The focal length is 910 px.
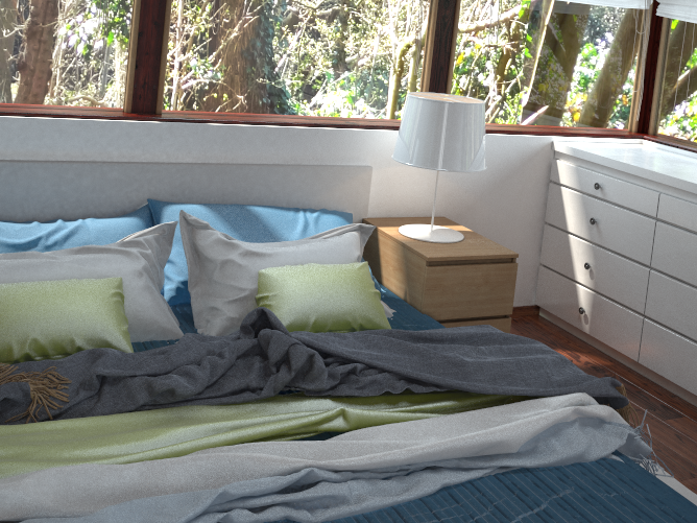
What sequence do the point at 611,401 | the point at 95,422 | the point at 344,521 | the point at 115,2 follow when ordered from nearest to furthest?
the point at 344,521
the point at 95,422
the point at 611,401
the point at 115,2

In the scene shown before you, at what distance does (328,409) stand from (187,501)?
1.84 feet

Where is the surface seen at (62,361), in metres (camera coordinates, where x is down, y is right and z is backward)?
(0.26, -0.78, -2.66)

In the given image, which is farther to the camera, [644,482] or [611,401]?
[611,401]

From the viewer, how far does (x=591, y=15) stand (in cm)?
449

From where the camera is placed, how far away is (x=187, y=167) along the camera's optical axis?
3680 mm

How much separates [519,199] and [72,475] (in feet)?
9.26

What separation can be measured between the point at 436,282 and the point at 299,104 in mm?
1013

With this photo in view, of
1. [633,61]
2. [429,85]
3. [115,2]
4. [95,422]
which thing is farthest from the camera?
[633,61]

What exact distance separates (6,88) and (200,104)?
75cm

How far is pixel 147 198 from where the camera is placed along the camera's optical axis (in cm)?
365

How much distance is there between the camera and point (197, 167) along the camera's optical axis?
370 centimetres

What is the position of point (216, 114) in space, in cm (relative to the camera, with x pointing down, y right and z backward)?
(-62, -56, -385)

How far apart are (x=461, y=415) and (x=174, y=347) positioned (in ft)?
2.67

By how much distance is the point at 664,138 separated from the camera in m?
4.69

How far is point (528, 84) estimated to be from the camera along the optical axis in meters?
4.46

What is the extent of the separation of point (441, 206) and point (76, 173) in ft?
5.41

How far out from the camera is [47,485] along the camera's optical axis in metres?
2.09

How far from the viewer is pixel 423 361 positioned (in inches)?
109

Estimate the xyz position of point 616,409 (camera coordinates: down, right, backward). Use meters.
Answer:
(0.44, 0.80, -2.84)

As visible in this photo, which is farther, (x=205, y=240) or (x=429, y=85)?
(x=429, y=85)

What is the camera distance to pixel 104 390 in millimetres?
2507

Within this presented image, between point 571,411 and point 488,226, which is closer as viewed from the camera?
point 571,411
